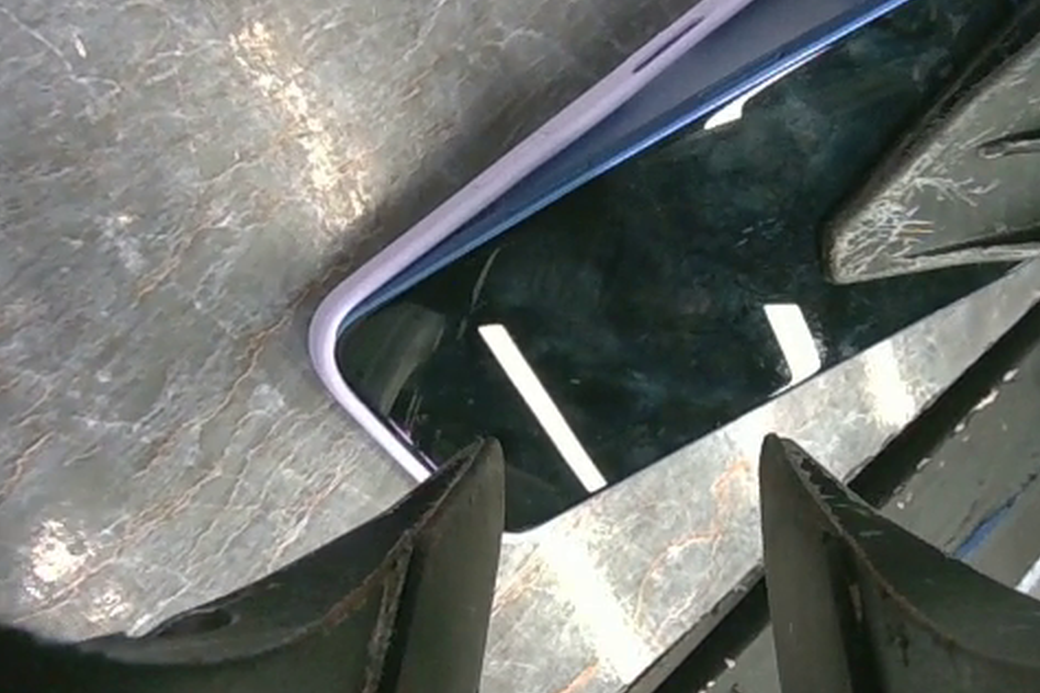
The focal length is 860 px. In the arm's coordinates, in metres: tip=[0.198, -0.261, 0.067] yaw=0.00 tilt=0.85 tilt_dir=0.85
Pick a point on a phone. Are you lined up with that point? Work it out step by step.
Phone: at (600, 330)
Spot straight below the gripper: (498, 392)
Error right in the image ≈ 0.018 m
Error up in the image ≈ 0.013 m
Image right, in the arm's axes = (cos(yaw), sin(yaw)) = (cos(0.00), sin(0.00)) = (1.000, 0.000)
Image up, in the arm's axes = (-sin(yaw), cos(yaw)) = (0.000, 1.000)
Move = error right × image right + error up × image up = 0.018 × (1.000, 0.000) + 0.013 × (0.000, 1.000) = (0.018, 0.013) m
New position = tip + move = (0.198, -0.261) + (0.018, 0.013) = (0.216, -0.248) m
Length of the move = √(0.018² + 0.013²) = 0.022 m
Lined up (within 0.02 m)? 0.022 ≥ 0.02, so no
